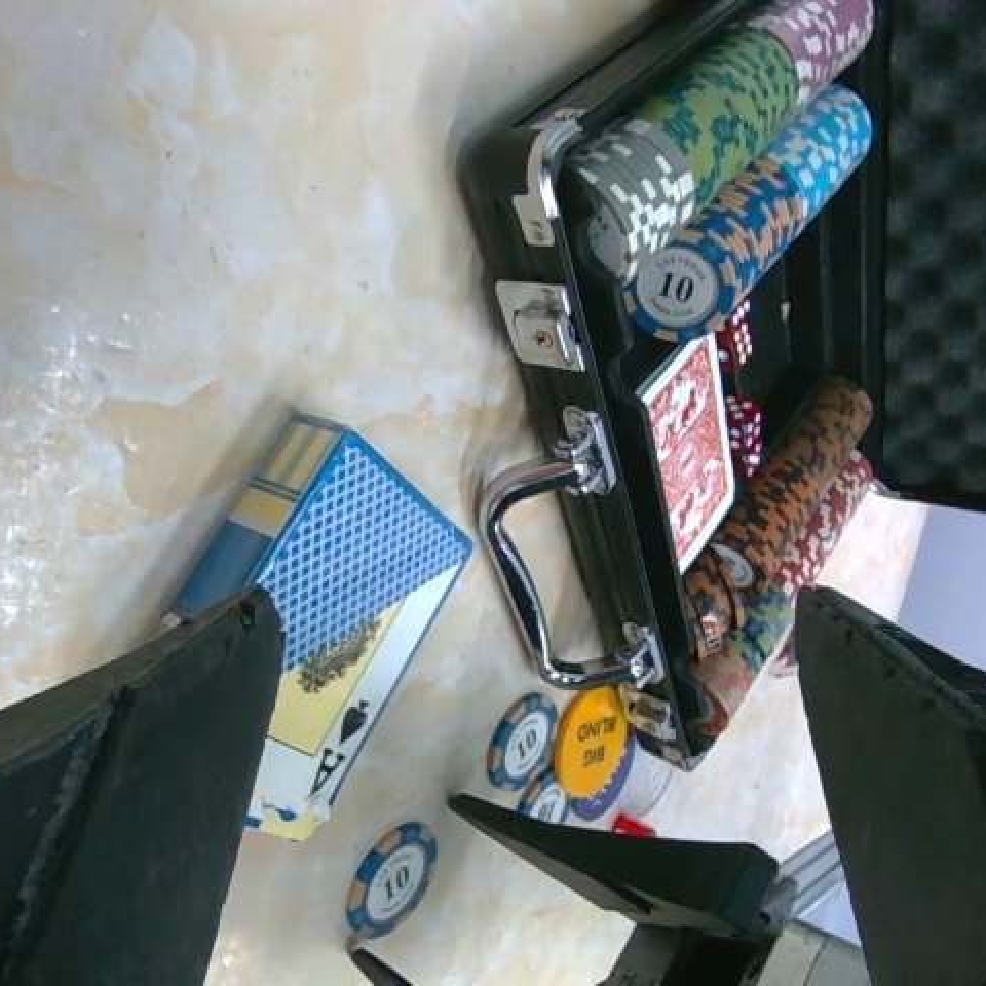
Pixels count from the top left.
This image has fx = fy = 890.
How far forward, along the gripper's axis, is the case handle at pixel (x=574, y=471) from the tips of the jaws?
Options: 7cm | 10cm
10cm
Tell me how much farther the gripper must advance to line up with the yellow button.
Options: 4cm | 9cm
9cm
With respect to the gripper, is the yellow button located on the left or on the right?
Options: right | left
right
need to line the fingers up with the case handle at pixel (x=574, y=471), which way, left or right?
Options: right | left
right
